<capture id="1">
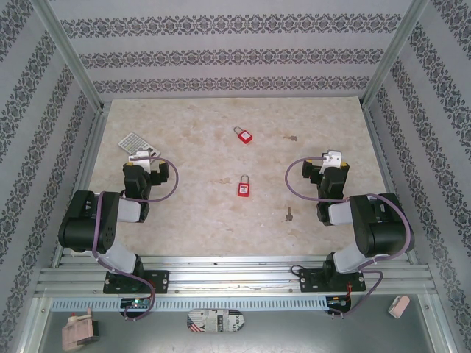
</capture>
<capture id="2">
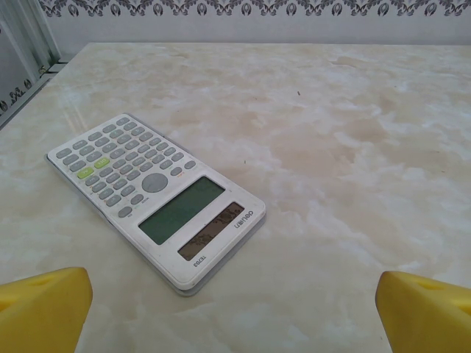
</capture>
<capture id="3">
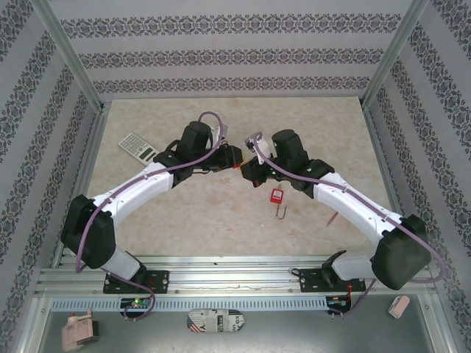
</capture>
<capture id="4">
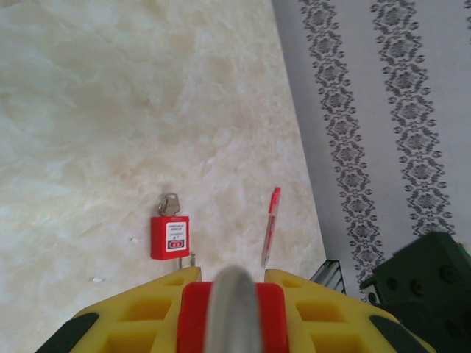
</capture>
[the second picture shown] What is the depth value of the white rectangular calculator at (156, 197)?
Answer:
Its depth is about 19.8 centimetres.
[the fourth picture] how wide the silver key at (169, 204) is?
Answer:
About 2.4 centimetres.
